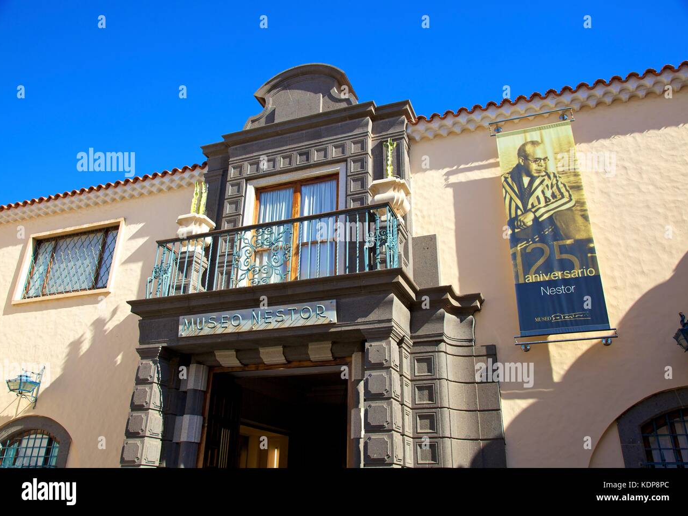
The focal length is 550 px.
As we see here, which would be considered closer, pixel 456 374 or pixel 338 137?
pixel 456 374

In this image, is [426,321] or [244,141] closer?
[426,321]

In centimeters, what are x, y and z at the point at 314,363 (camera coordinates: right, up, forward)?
(-38, -135, 697)

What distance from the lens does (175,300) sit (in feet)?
23.2

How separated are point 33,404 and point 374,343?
611cm

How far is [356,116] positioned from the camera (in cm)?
837

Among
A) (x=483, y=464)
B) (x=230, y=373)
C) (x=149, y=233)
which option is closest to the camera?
(x=483, y=464)

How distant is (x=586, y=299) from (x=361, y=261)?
281cm

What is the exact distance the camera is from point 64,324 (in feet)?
30.2

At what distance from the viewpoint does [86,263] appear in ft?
32.2

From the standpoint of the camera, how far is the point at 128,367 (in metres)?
8.41

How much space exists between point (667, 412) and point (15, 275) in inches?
418

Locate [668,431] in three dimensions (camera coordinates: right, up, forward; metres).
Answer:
(3.48, -1.86, 5.85)

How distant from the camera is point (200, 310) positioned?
701cm

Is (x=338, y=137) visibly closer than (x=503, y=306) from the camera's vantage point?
No

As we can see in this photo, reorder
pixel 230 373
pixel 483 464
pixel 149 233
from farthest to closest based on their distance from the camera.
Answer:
pixel 149 233, pixel 230 373, pixel 483 464

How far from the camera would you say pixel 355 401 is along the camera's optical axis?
20.5 feet

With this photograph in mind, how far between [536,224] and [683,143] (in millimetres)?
2188

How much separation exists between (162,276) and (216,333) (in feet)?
4.63

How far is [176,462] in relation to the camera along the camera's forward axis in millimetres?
6783

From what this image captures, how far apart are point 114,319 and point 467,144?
620 cm

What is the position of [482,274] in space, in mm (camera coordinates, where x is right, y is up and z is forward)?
(1816, -216, 7171)

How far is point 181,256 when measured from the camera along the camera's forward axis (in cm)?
817
